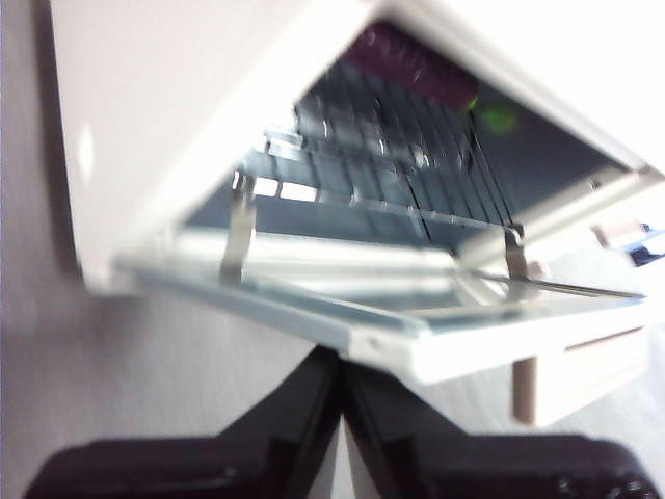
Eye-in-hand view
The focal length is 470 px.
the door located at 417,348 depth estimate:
9.8 cm
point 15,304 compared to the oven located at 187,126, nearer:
the oven located at 187,126
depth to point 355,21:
11.4 cm
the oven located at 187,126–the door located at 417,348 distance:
9.1 cm
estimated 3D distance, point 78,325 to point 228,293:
11.6 cm
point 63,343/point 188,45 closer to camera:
point 188,45
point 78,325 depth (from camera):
22.3 cm
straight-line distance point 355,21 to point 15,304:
19.3 cm
